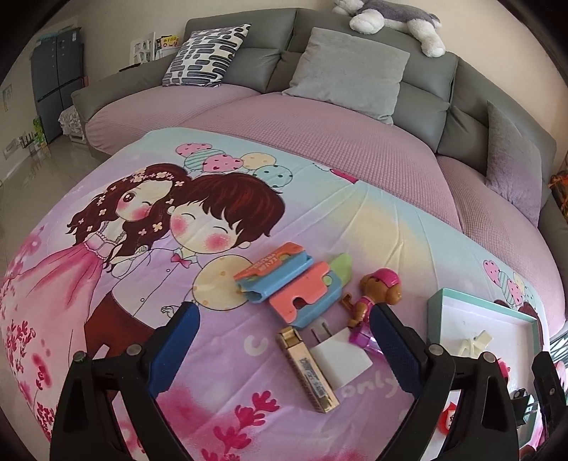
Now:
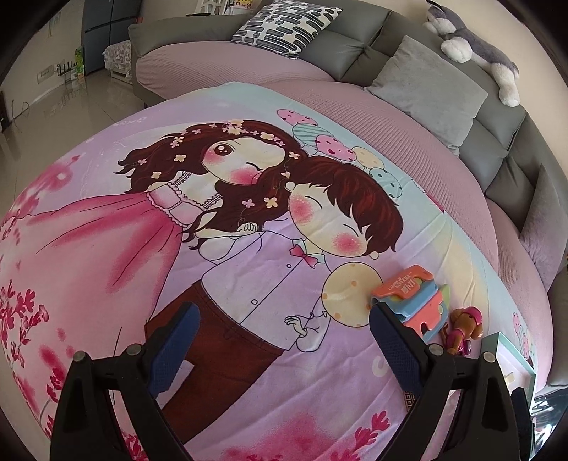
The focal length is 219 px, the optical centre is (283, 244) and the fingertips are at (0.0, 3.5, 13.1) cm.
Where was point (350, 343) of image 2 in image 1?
[217, 324]
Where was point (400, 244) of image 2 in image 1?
[277, 228]
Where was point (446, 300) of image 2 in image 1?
[340, 269]
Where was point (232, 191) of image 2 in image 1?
[133, 226]
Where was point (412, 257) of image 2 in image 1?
[295, 236]
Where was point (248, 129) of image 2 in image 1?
[148, 174]
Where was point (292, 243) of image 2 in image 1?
[172, 253]
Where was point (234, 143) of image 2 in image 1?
[137, 189]
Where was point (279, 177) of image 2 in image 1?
[164, 205]
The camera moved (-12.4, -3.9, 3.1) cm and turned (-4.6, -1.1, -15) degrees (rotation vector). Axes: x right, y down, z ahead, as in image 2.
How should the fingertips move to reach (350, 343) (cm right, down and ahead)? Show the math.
Match in image 1: (217, 324)
Lens distortion: too large to triangulate
Depth ≈ 15.7 cm
Right of the camera ≈ 5.4 cm
Down from the camera ≈ 8.0 cm
Offset = (right, down, depth) − fingertips = (5.4, 8.0, 15.7) − (0.0, 3.5, 13.1) = (5.4, 4.5, 2.6) cm
Between the fingers? no
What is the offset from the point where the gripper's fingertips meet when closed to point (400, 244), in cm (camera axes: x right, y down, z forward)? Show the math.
Match in image 1: (277, 228)
Lens distortion: too large to triangulate
Depth ≈ 22.0 cm
Right of the camera ≈ 13.1 cm
Down from the camera ≈ 0.1 cm
Offset = (right, down, depth) − fingertips = (13.1, 0.1, 22.0) − (0.0, 3.5, 13.1) = (13.1, -3.4, 8.9) cm
Between the fingers? no
